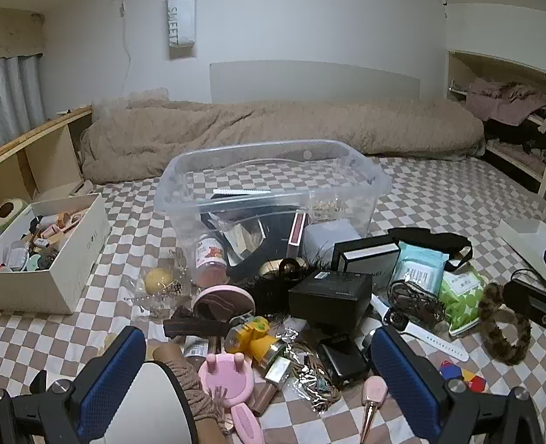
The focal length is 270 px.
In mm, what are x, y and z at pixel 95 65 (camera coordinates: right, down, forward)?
(-867, -833, 982)

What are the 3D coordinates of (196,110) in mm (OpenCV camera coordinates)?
(-303, -459, 1002)

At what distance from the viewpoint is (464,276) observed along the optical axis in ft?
1.36

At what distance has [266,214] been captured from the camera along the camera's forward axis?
401 mm

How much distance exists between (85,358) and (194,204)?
31.4 cm

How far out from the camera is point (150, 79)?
3.564 feet

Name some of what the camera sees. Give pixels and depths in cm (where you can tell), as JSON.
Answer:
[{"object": "pink comb", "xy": [227, 376], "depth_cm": 30.1}, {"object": "clear plastic bin", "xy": [271, 187]}, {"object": "white tub", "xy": [144, 423], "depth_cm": 18.1}, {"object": "beige duvet", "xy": [281, 125], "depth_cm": 104.6}, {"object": "black box", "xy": [328, 296], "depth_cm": 34.5}, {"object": "white smartwatch", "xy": [433, 340], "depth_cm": 36.3}]

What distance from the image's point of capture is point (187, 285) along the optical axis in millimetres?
490

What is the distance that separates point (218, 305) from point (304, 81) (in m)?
1.17

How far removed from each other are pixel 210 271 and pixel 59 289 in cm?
29.6

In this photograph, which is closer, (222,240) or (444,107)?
(222,240)

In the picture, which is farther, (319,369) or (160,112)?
(160,112)

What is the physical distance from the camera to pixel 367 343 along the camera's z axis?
1.152 ft

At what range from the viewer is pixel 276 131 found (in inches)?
40.65

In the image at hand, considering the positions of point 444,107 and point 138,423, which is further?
point 444,107

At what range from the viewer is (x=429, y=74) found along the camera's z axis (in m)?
1.16

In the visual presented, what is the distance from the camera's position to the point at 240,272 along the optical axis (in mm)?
473

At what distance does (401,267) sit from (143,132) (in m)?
0.98
